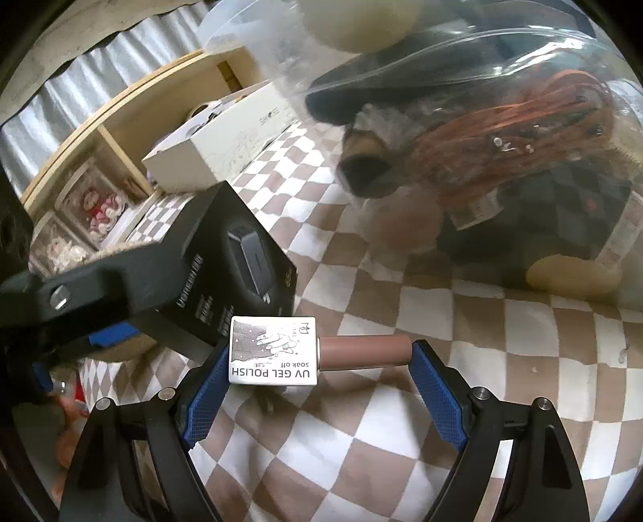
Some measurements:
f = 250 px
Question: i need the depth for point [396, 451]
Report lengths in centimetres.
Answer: 11.1 cm

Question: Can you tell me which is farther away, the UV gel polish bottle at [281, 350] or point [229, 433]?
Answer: point [229, 433]

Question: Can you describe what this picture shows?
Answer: A black gripper with blue pads holds a small item with a white printed label and a brown cylindrical end over a brown and white checkered cloth, with a black box, a wooden shelf and a clear plastic bag of items around it.

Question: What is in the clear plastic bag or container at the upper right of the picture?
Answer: It holds a bundle of orange-brown cord along with some dark items.

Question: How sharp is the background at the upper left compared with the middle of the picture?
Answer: Slightly softer and blurrier

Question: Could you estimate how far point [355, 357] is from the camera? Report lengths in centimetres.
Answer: 9.8 cm

